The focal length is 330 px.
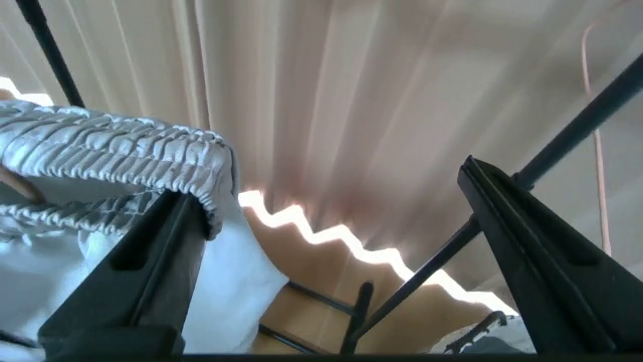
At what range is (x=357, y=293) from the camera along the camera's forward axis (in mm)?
1070

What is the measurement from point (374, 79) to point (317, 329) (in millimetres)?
741

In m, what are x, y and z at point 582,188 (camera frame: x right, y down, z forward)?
(0.582, 0.016, 0.713)

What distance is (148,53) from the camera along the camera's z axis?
73.3 centimetres

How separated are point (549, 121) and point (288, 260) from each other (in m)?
0.81

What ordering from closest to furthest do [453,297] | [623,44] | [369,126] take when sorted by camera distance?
[623,44] < [369,126] < [453,297]

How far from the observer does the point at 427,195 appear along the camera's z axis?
2.797 feet

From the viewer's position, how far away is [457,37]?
0.56 metres

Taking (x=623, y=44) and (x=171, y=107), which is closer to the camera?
(x=623, y=44)

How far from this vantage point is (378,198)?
925 mm

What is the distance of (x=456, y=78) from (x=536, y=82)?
0.13m

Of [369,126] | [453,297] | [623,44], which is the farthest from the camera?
[453,297]

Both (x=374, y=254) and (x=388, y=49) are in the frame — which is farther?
(x=374, y=254)

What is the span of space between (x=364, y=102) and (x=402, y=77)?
0.10 meters

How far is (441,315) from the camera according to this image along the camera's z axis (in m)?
1.07

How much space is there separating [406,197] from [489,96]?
349 millimetres

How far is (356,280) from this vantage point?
1.09 meters

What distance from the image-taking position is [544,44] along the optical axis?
52.9 centimetres

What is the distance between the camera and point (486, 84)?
1.988 ft

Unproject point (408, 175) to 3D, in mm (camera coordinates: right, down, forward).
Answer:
(223, -15, 825)

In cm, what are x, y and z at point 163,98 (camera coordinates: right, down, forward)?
(-40.6, -21.6, 83.5)

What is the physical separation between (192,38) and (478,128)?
0.63 m

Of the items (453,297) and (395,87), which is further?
(453,297)
